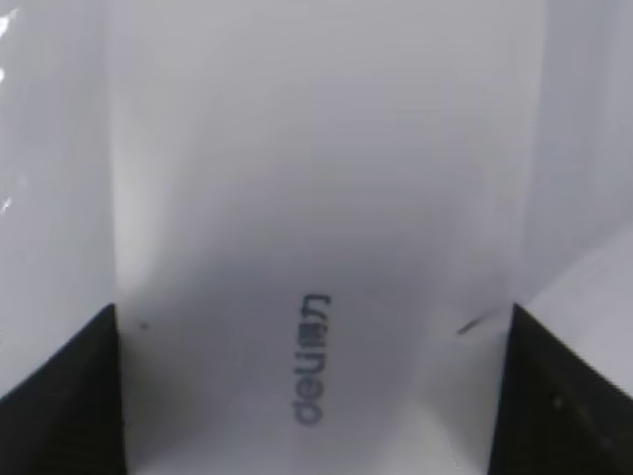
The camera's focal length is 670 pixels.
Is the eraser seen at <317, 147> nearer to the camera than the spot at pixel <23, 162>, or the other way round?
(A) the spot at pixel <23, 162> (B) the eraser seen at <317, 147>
B

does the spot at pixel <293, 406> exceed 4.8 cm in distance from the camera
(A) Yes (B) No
A

